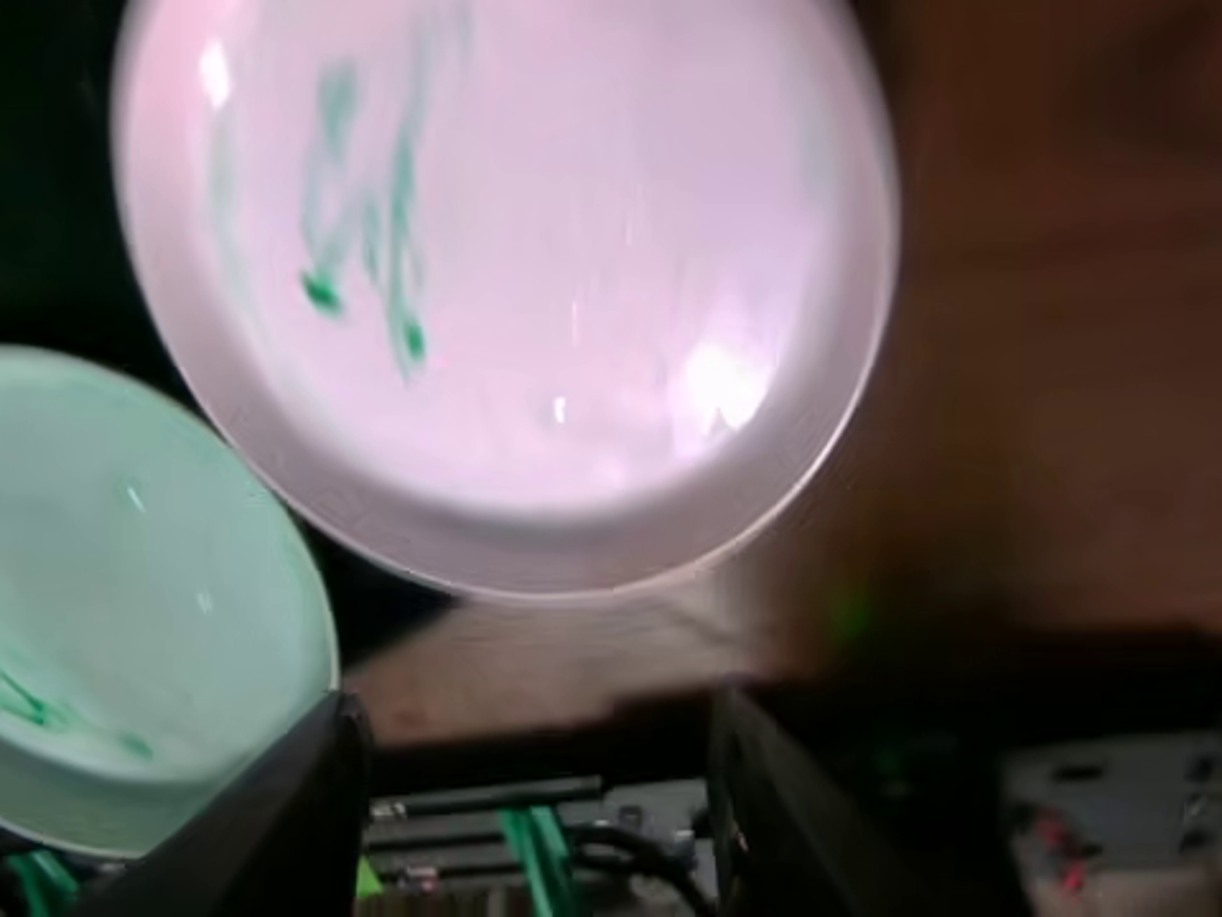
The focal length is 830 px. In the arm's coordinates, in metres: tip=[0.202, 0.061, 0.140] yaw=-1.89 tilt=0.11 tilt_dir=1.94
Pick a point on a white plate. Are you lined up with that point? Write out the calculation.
White plate: pixel (507, 281)
Going straight down, the gripper lands at: (575, 321)
Offset right in the picture ≈ -0.018 m
Offset up in the picture ≈ 0.011 m
Picture right, in the arm's axes = (cos(yaw), sin(yaw)) = (cos(-1.89), sin(-1.89)) = (-0.314, -0.949)
Picture up, in the arm's axes = (-sin(yaw), cos(yaw)) = (0.949, -0.314)
Move = offset right × picture right + offset up × picture up = -0.018 × (-0.314, -0.949) + 0.011 × (0.949, -0.314) = (0.016, 0.014) m
Goal = tip + move = (0.202, 0.061) + (0.016, 0.014) = (0.218, 0.075) m
Distance to move = √(0.016² + 0.014²) = 0.021 m
Lined up (within 0.02 m)? 0.021 ≥ 0.02, so no
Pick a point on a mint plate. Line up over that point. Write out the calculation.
Mint plate: pixel (49, 599)
Going straight down, the gripper lands at: (575, 321)
Offset right in the picture ≈ -0.181 m
Offset up in the picture ≈ -0.107 m
Picture right, in the arm's axes = (cos(yaw), sin(yaw)) = (cos(-1.89), sin(-1.89)) = (-0.314, -0.949)
Picture up, in the arm's axes = (-sin(yaw), cos(yaw)) = (0.949, -0.314)
Move = offset right × picture right + offset up × picture up = -0.181 × (-0.314, -0.949) + (-0.107) × (0.949, -0.314) = (-0.045, 0.205) m
Goal = tip + move = (0.202, 0.061) + (-0.045, 0.205) = (0.157, 0.266) m
Distance to move = √((-0.045)² + 0.205²) = 0.210 m
Already lined up (within 0.02 m)? 0.210 ≥ 0.02, so no
